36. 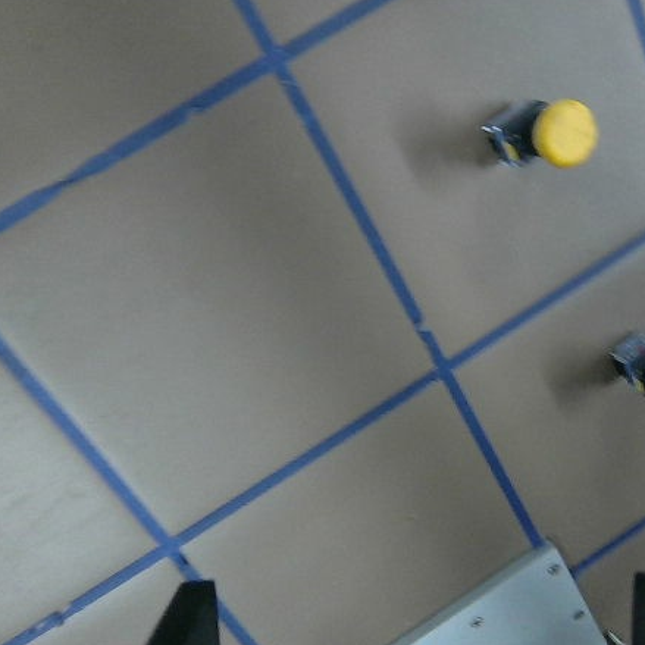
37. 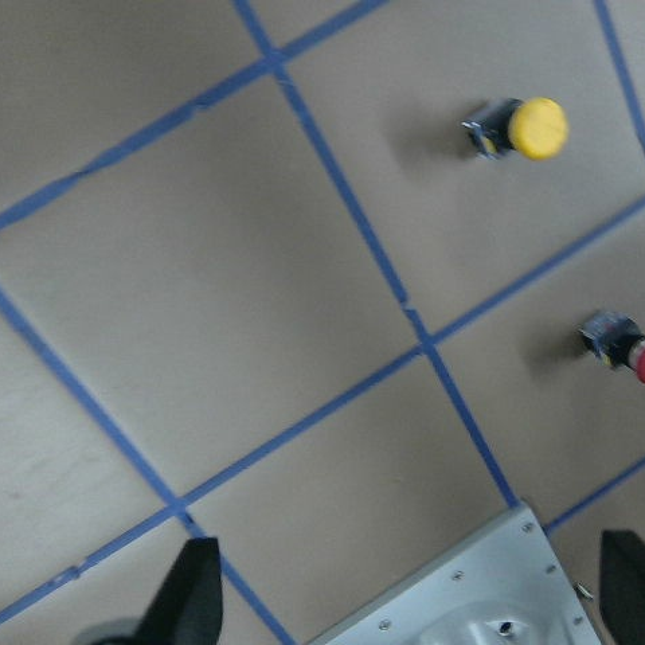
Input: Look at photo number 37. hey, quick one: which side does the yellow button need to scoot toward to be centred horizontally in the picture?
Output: left
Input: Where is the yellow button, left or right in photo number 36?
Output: right
